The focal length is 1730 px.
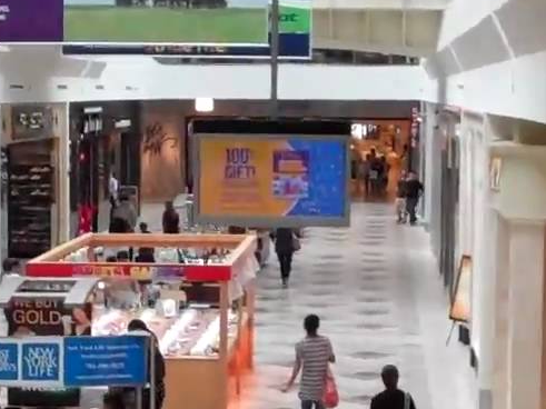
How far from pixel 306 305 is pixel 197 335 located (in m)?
9.62

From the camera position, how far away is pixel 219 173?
15692mm

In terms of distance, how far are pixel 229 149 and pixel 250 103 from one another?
34.1 meters

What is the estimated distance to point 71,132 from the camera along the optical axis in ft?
125

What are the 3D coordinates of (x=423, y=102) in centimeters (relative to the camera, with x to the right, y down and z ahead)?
(410, -277, 4743)

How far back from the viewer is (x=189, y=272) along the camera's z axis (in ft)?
62.6

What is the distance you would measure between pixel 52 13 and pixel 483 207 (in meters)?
6.40

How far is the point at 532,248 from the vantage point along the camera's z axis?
15.8 m

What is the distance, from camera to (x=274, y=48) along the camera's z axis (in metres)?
13.9

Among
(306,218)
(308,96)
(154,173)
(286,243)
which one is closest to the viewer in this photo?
(306,218)

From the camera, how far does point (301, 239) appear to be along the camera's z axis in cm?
4173

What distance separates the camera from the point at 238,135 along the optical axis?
49.9ft

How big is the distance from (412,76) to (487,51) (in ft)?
84.1

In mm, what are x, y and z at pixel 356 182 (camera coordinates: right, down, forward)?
(3009, -779, 62536)

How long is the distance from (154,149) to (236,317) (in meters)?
35.1

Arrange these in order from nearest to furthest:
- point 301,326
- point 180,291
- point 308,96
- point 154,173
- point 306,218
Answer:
point 306,218 → point 180,291 → point 301,326 → point 308,96 → point 154,173

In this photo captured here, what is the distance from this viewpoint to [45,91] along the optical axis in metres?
34.2

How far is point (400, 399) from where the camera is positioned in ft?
43.6

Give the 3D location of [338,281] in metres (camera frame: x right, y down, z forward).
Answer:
(1.22, 1.43, 32.05)

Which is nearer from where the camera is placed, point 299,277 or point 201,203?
point 201,203

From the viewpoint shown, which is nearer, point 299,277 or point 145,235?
point 145,235

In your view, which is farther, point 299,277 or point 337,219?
point 299,277

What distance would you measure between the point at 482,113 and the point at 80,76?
18.5 m
